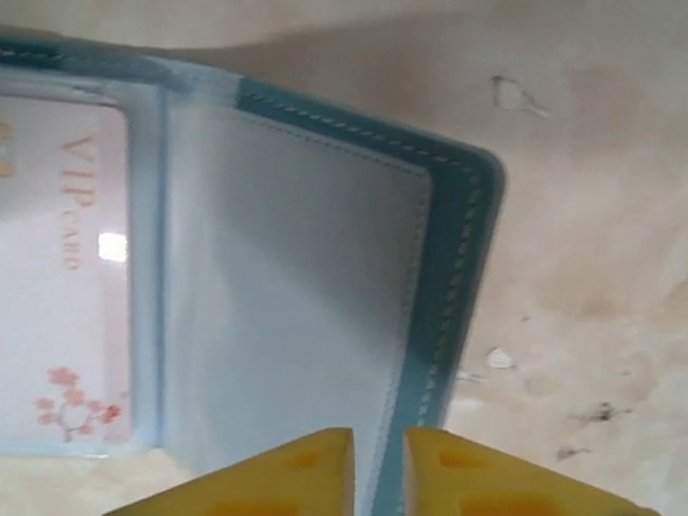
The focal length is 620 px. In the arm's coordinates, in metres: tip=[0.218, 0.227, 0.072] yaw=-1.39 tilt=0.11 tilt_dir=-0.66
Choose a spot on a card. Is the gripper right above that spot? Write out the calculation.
Card: at (10, 357)
Where the gripper would land: (360, 298)
Offset right in the picture ≈ -0.081 m
Offset up in the picture ≈ -0.014 m
Picture right, in the arm's axes = (cos(yaw), sin(yaw)) = (cos(-1.39), sin(-1.39)) = (0.180, -0.984)
Picture up, in the arm's axes = (-sin(yaw), cos(yaw)) = (0.984, 0.180)
Move = offset right × picture right + offset up × picture up = -0.081 × (0.180, -0.984) + (-0.014) × (0.984, 0.180) = (-0.028, 0.077) m
Goal = tip + move = (0.218, 0.227) + (-0.028, 0.077) = (0.190, 0.304) m
Length of the move = √((-0.028)² + 0.077²) = 0.082 m
Lined up (within 0.02 m)? 0.082 ≥ 0.02, so no
